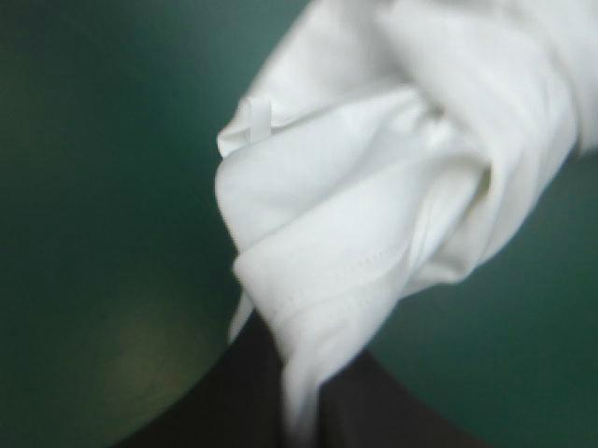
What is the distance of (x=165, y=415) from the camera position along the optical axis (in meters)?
0.07

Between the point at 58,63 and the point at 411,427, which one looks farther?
the point at 58,63

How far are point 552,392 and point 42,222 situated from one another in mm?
291

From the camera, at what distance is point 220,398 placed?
71 mm

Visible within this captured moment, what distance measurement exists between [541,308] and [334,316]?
196mm

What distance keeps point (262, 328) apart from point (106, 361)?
205mm

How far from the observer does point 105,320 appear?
26.0 cm

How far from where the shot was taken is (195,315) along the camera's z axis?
0.844 ft

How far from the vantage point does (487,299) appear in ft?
0.81

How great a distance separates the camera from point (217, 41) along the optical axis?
0.24 m

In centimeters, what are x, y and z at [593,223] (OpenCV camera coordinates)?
(15.6, 1.2, 24.4)

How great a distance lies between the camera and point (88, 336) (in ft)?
0.86

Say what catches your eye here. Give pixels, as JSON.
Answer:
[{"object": "T-shirt", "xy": [373, 233]}]

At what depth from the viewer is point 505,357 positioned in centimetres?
24.9

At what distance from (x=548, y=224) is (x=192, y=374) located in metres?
0.21

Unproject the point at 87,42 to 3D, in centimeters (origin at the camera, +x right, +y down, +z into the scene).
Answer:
(-10.8, -8.3, 24.3)

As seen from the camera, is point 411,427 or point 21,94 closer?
point 411,427
